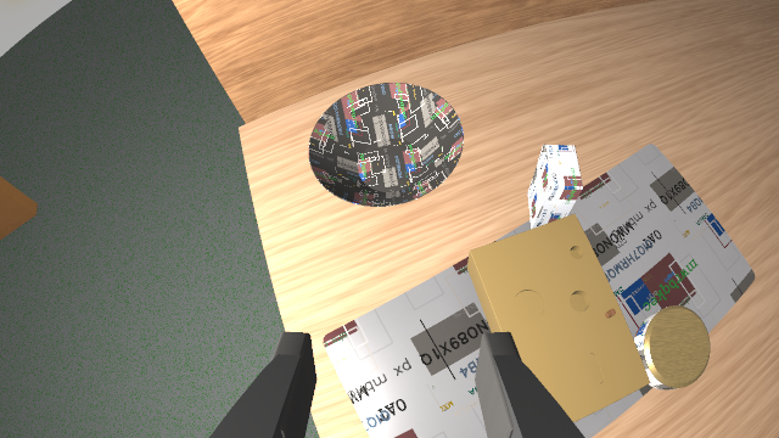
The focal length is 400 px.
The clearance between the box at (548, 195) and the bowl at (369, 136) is 7.9cm.
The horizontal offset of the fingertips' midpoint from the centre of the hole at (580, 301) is 16.0cm.
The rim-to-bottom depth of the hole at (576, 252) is 1.2cm.
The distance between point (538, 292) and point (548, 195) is 9.0cm.
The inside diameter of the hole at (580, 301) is 2.0cm.
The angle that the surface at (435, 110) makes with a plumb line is 41 deg.
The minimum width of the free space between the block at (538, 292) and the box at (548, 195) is 0.5cm.
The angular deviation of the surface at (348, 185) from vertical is 42 deg.
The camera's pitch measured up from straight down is 28 deg.
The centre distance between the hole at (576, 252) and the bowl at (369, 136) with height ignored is 23.2cm.
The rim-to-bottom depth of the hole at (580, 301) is 1.3cm.
